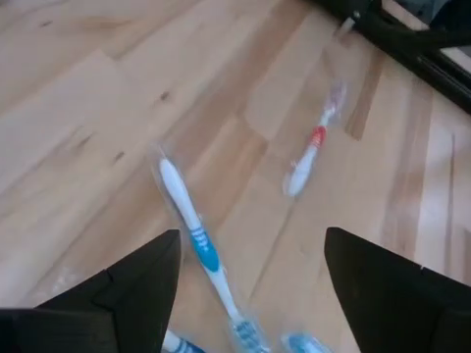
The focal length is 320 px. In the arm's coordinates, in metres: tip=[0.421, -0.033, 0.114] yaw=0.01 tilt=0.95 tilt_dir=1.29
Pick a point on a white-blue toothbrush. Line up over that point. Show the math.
White-blue toothbrush: pixel (246, 331)
Going straight down, the gripper lands at: (174, 299)
Gap right in the picture ≈ 0.046 m
Gap up in the picture ≈ -0.018 m
Picture right, in the arm's axes = (cos(yaw), sin(yaw)) = (cos(0.01), sin(0.01)) = (1.000, 0.010)
Picture up, in the arm's axes = (-sin(yaw), cos(yaw)) = (-0.010, 1.000)
Move = gap right · picture right + gap up · picture up = 0.046 · (1.000, 0.010) + (-0.018) · (-0.010, 1.000) = (0.046, -0.018) m
Target = tip + move = (0.421, -0.033) + (0.046, -0.018) = (0.467, -0.051) m
Distance to move = √(0.046² + (-0.018)²) = 0.049 m
Lined up before moving (within 0.02 m)? 0.049 ≥ 0.02, so no
